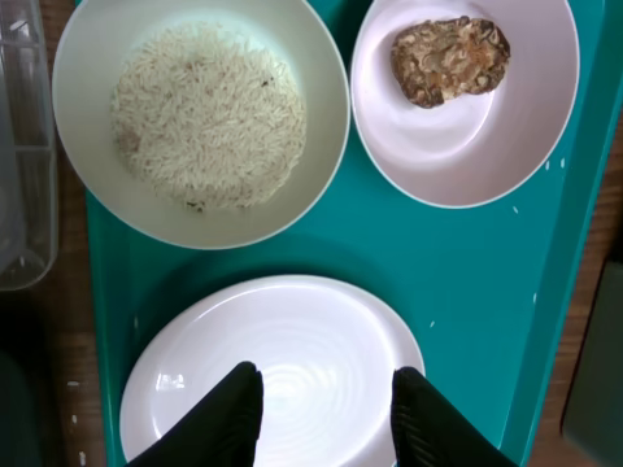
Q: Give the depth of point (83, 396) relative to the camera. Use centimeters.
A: about 25.4 cm
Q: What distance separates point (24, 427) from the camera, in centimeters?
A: about 22.0 cm
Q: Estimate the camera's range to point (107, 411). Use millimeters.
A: about 240 mm
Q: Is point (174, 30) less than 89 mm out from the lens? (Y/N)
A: N
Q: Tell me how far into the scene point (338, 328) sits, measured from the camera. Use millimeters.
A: about 266 mm
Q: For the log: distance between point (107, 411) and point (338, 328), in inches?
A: about 5.5 in
